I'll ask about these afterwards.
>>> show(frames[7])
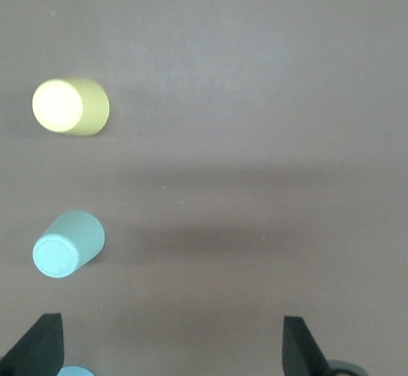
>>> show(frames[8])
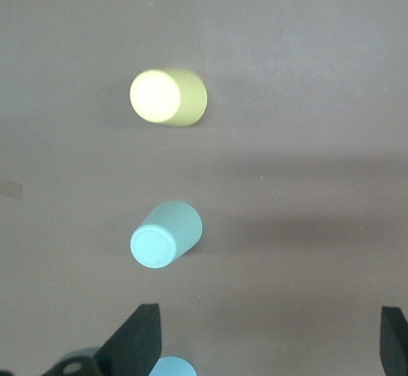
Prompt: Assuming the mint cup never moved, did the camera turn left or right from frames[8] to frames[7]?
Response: right

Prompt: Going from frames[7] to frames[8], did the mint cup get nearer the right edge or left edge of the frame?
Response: right edge

